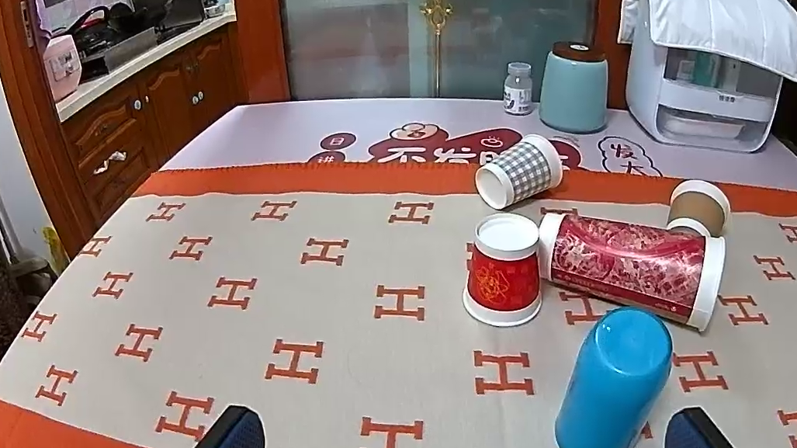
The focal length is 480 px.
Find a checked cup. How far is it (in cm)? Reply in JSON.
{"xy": [521, 170], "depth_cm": 53.5}
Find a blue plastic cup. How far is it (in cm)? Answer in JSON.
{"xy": [614, 387], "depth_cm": 26.2}
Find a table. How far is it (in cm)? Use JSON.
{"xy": [276, 123], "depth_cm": 79.0}
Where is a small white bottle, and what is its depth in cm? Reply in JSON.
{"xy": [518, 88], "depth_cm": 77.3}
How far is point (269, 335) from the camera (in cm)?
40.6
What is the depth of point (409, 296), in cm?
44.8
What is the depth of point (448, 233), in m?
0.525
